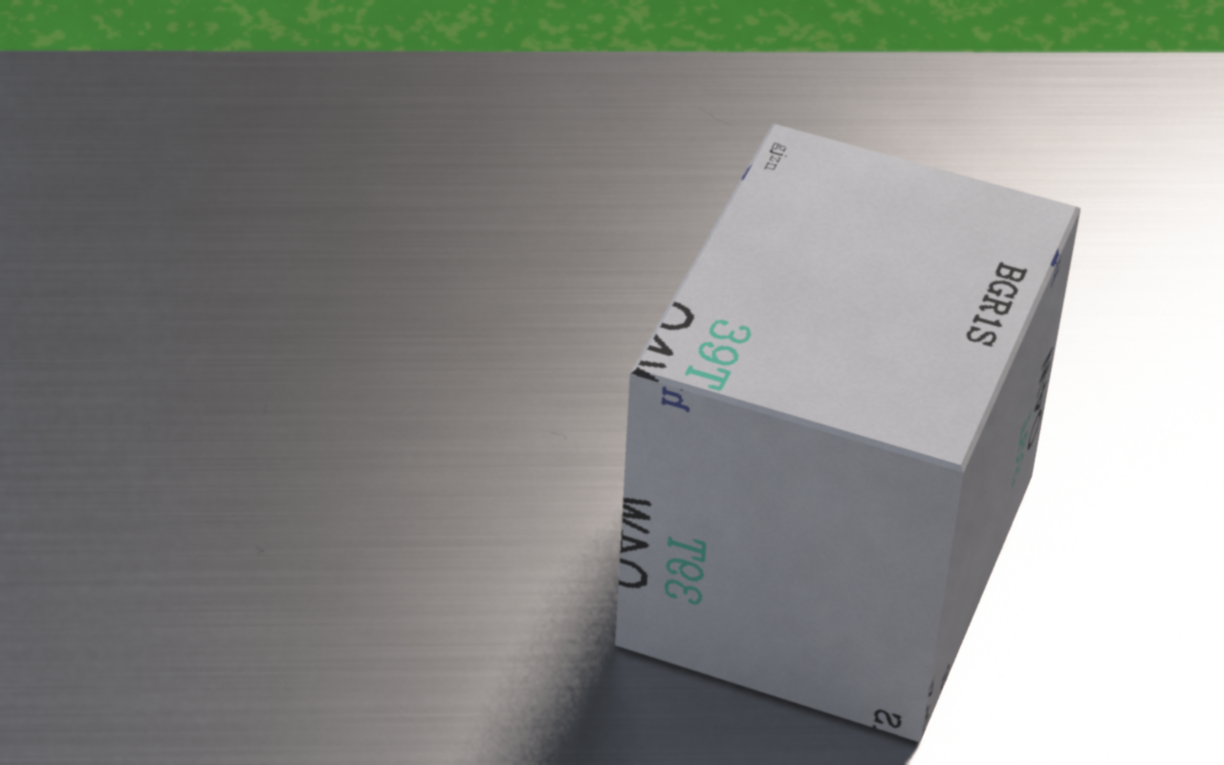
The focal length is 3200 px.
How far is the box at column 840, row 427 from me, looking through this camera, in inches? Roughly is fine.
21 inches

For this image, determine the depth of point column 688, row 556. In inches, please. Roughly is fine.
22 inches

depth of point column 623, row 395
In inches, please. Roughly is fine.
25 inches

